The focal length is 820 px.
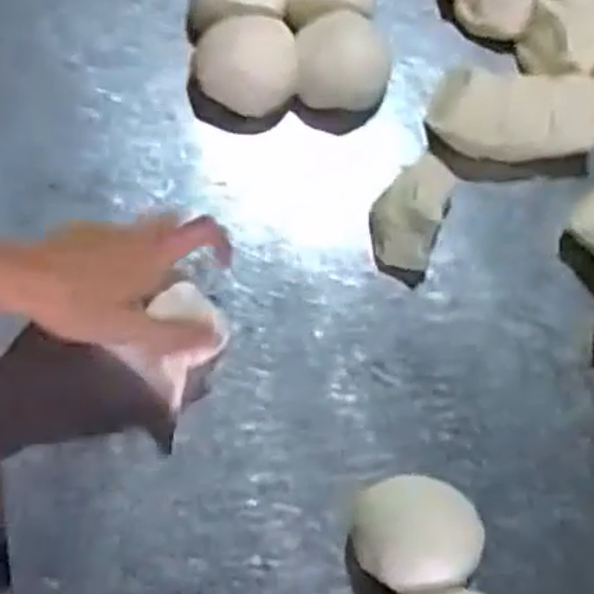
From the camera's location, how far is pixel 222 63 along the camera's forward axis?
62.1 cm

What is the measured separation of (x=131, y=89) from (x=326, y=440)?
0.313m

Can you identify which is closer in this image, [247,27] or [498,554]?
[498,554]

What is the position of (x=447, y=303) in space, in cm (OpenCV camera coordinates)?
(11.3, 0.4, 61.6)

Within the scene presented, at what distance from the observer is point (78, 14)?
2.210 ft

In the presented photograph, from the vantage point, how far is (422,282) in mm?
618

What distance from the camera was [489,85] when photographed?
642 mm

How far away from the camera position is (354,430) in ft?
1.916

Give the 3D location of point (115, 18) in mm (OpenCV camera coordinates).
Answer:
(-149, -230, 673)

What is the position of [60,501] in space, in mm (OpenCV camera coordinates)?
(-155, 134, 544)

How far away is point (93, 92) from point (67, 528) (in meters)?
0.327

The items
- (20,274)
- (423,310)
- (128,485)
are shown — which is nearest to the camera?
(20,274)

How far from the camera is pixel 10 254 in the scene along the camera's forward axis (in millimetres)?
480

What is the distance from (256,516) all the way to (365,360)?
13.4 cm

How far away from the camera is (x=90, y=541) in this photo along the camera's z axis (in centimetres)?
53.9

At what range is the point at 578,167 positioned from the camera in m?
0.671

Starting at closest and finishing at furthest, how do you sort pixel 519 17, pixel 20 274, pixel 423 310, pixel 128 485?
pixel 20 274
pixel 128 485
pixel 423 310
pixel 519 17

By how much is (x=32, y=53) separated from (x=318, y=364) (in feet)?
1.110

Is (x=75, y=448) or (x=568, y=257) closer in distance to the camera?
(x=75, y=448)

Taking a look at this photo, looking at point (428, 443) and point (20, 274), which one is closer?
point (20, 274)

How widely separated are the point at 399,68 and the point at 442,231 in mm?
150

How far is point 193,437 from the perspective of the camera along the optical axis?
57.3cm

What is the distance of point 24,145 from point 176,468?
268 millimetres
